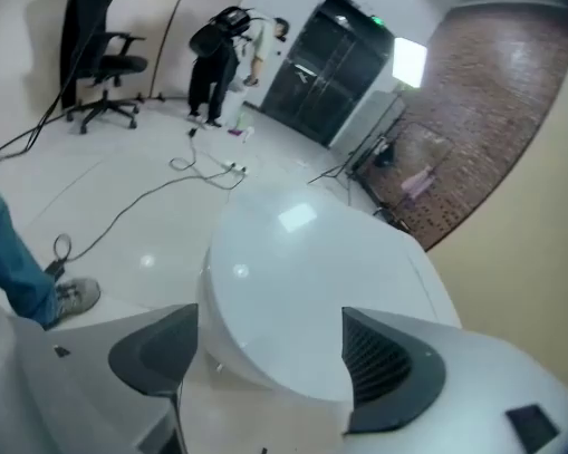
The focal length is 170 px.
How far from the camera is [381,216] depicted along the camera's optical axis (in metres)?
2.492

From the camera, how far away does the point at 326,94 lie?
3.269m

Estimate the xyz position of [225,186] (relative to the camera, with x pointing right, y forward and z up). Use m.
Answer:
(-0.373, 1.036, 0.261)

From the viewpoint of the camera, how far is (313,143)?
378.7 centimetres

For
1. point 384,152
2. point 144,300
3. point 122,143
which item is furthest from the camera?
point 384,152

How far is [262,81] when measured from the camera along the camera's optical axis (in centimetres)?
296.4

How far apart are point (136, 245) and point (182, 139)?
104.7 centimetres

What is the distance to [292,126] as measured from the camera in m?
3.761

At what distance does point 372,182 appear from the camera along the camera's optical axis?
3.066m

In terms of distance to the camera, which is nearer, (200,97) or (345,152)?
(200,97)

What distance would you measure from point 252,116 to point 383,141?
2504 millimetres

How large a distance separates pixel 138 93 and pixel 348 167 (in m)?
3.781

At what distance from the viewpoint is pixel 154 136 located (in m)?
0.998

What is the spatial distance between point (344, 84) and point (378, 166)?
2178mm

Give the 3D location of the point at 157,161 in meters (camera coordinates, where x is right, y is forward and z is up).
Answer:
(-0.789, 0.860, 0.421)

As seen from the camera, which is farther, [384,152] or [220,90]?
[384,152]

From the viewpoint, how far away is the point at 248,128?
201.1cm

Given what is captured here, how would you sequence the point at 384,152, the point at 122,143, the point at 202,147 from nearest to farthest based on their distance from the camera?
the point at 122,143 → the point at 202,147 → the point at 384,152

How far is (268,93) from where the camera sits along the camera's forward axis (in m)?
3.171

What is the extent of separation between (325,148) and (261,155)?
3.032 meters

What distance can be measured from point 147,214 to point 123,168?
0.401 metres

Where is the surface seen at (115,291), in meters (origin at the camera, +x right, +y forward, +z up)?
(-0.547, 0.381, -0.218)
